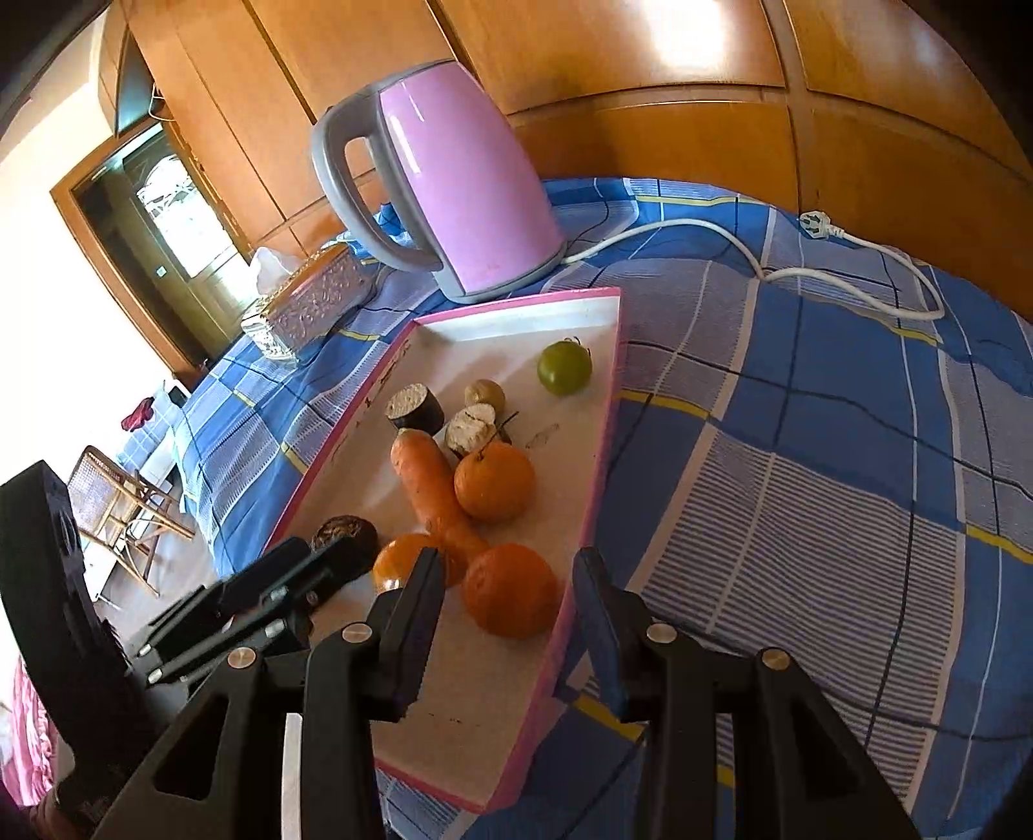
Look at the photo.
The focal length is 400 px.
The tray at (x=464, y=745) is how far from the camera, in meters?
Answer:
0.133 meters
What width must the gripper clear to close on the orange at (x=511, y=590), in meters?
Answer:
0.038 meters
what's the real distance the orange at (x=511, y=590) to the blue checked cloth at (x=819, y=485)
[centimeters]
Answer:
15.9 centimeters
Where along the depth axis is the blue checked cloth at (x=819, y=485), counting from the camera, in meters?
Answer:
0.153 meters
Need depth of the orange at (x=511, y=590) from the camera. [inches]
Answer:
5.6 inches
